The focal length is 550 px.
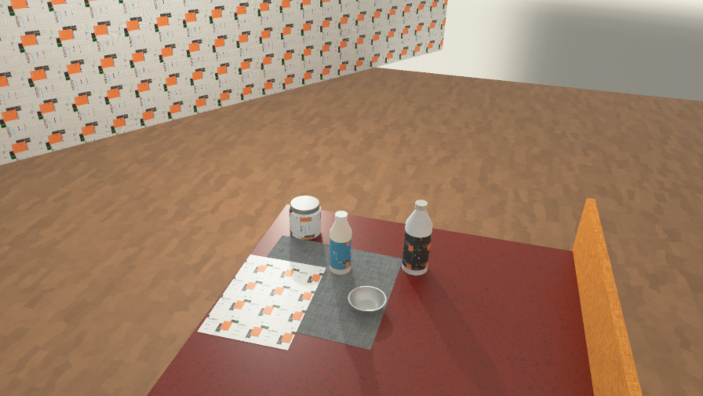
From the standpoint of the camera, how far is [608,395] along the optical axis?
987mm

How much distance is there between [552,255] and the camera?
4.871ft

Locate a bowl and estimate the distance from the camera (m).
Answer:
[367,299], 1.301 m

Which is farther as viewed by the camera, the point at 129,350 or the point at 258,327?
the point at 129,350

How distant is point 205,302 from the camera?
245.2 centimetres

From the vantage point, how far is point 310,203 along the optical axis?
1498 mm

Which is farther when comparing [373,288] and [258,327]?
[373,288]

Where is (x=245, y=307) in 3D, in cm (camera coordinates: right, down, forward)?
(-24.8, 25.5, 127.2)

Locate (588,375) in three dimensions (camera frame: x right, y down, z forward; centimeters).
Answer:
(48.7, 36.6, 112.2)

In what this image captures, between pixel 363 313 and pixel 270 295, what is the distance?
23.5 centimetres

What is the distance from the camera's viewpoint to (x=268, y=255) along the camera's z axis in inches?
57.08

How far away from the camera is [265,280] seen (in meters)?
1.36

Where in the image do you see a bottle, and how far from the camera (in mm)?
(340, 244), 1342 mm

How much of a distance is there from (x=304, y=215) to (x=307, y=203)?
0.129 ft

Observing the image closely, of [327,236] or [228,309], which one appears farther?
[327,236]

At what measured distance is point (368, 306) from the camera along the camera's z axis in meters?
1.28

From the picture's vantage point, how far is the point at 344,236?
1.33 metres

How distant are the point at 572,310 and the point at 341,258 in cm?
56.5

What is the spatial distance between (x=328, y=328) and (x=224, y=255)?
1650 mm
